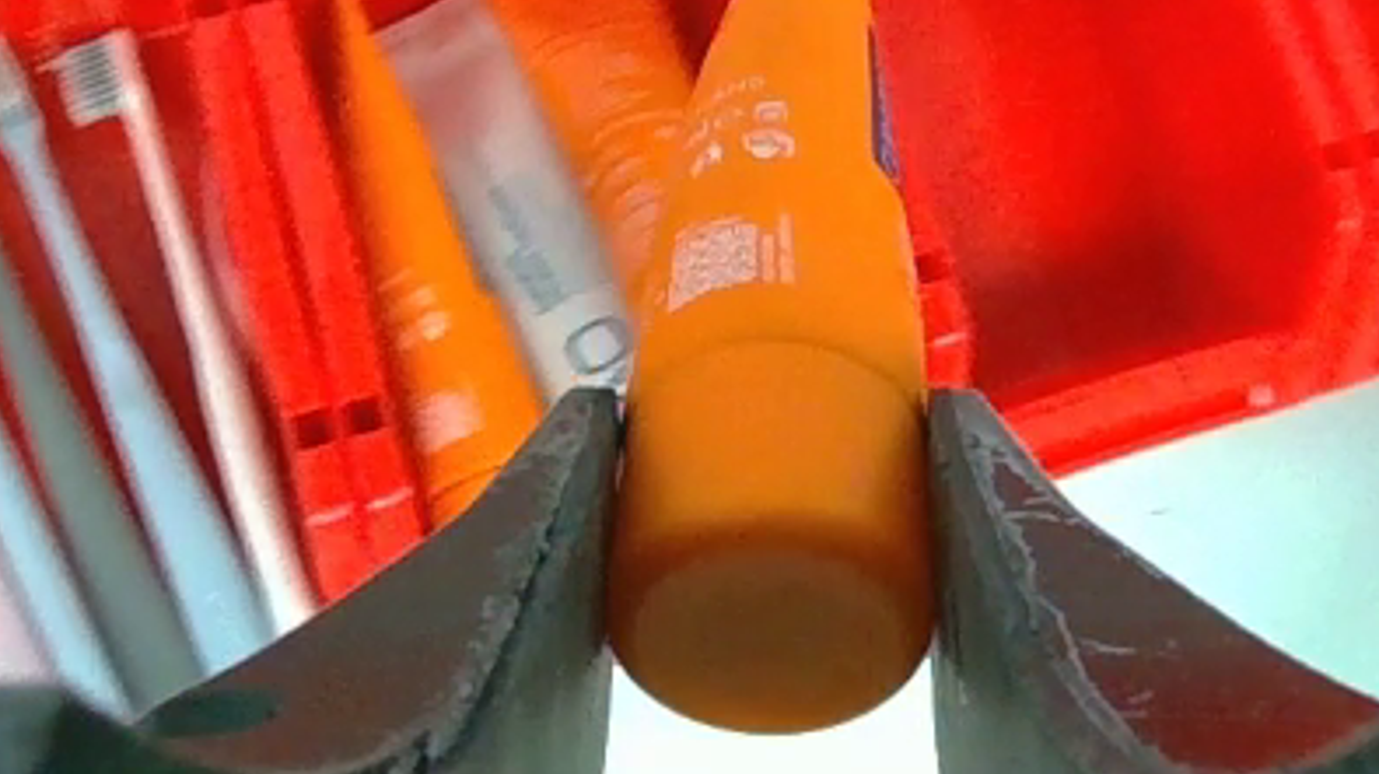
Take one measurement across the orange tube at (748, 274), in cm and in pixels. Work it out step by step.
Real size ~ 2.6 cm
Edges: (649, 274), (911, 274)
Size in pixels = 911 - 649 = 262 px
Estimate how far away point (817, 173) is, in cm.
16.0
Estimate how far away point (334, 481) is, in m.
0.285
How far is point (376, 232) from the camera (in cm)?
31.8
